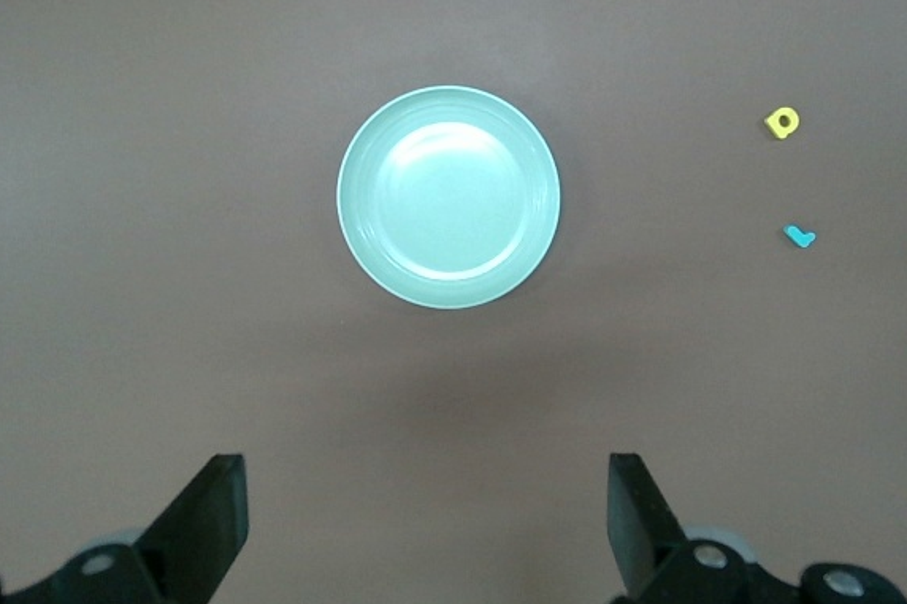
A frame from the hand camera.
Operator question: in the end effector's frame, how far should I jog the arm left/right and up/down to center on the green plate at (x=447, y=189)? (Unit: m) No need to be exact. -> left: 0.01 meters; up: 0.07 meters
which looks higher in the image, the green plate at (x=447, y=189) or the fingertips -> the green plate at (x=447, y=189)
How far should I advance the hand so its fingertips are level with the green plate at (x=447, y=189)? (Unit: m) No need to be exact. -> 0.40 meters
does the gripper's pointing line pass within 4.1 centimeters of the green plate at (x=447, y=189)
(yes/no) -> no
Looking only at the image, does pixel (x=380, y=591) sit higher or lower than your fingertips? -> lower
